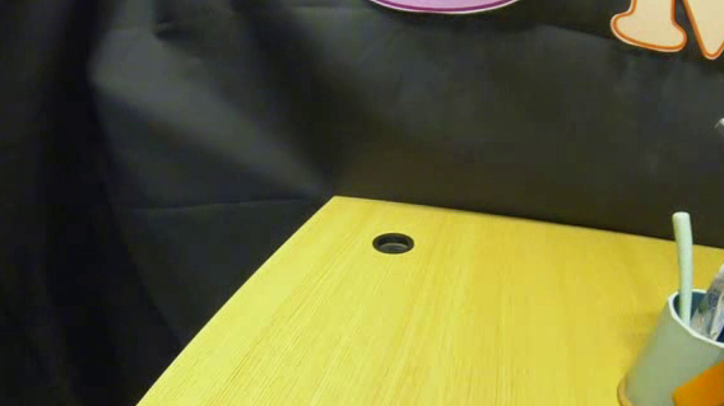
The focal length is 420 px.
[request] Camera distance of the pale green toothbrush @ <683, 257>? Answer in inches. Format: JSON
[reply] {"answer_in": 9.7}
[request] How far does the camera sit from the wooden desktop @ <428, 344>? Answer in inches. Format: JSON
[reply] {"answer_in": 13.9}
[request] Let me know whether the pale blue-green cup @ <658, 376> is farther from the camera than 20 inches. Format: JSON
[reply] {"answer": false}
[request] How far does the pale green toothbrush @ <683, 257> sit from the pale blue-green cup @ <658, 376>? Answer in inches. Format: JSON
[reply] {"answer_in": 4.4}
[request] Let me know whether the spot at <436, 311> is farther from the camera than 26 inches. Format: JSON
[reply] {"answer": false}
[request] Given the spot at <320, 29> and the spot at <397, 309>, return the one farther from the camera. Format: JSON
[reply] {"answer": "spot at <320, 29>"}
[request] Find the distance between the spot at <235, 102> and the camera. Answer in inches. Format: JSON
[reply] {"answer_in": 23.2}
